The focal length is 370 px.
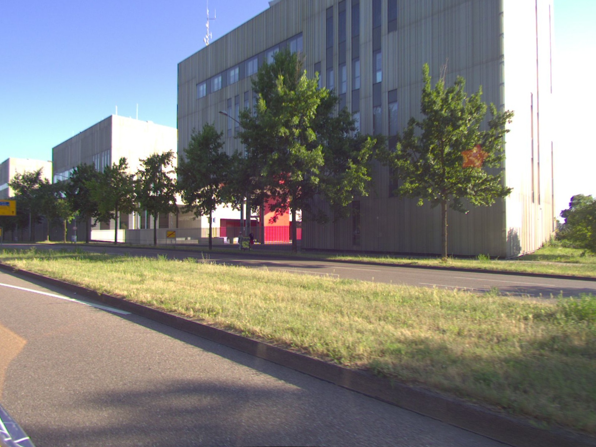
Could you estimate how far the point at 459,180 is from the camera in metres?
16.5

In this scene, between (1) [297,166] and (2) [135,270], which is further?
(1) [297,166]

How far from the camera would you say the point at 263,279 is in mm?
9518

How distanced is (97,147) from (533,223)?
6903 centimetres

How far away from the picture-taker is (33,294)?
8.55 m

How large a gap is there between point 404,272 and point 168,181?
28.3 m

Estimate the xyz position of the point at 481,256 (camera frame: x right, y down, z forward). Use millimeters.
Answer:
(9387, 1620, 19378)

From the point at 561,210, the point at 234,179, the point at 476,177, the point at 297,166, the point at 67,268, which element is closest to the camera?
the point at 67,268

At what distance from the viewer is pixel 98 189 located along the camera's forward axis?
4364 centimetres

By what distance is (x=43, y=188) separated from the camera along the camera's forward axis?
64.7m

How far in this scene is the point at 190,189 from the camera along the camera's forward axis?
1267 inches

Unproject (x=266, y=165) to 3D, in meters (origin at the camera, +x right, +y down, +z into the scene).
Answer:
(-2.19, -3.93, 25.84)

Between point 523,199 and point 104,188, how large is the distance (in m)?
42.6

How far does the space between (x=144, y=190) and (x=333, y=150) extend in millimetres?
22563

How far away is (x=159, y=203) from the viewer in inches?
1470

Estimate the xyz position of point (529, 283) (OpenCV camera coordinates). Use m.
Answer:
(7.41, 1.87, 12.18)

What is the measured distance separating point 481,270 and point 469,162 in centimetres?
483

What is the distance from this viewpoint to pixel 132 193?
38875 millimetres

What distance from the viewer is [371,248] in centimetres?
2870

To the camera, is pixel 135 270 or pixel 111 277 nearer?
pixel 111 277

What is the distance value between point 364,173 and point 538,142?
18522 millimetres

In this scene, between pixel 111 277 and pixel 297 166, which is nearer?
pixel 111 277

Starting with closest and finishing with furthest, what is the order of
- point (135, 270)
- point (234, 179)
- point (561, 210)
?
point (135, 270) < point (234, 179) < point (561, 210)
